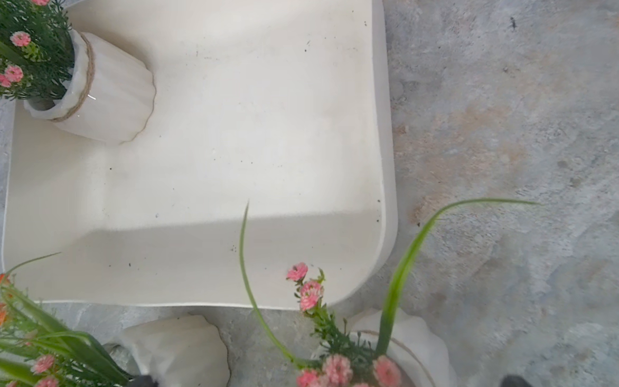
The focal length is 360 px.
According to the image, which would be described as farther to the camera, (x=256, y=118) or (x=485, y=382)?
(x=256, y=118)

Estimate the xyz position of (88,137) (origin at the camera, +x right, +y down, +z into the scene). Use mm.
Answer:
(-238, -57, 406)

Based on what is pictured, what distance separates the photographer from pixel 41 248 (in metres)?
0.35

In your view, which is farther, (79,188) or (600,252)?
(79,188)

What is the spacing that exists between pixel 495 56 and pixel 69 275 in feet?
1.35

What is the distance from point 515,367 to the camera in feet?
0.75

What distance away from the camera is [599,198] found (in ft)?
0.72

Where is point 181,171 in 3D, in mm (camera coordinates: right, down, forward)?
(-125, -21, 365)

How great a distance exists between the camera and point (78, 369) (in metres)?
0.24

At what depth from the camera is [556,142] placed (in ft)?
0.76

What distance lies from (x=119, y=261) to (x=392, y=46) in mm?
332

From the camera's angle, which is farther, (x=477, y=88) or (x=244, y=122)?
(x=244, y=122)

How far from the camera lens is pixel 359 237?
0.918ft

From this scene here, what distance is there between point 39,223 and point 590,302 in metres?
0.46

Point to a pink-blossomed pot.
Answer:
(423,347)

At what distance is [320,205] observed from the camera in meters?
0.30

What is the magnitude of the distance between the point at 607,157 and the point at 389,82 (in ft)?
0.52

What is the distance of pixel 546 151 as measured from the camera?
0.770 feet
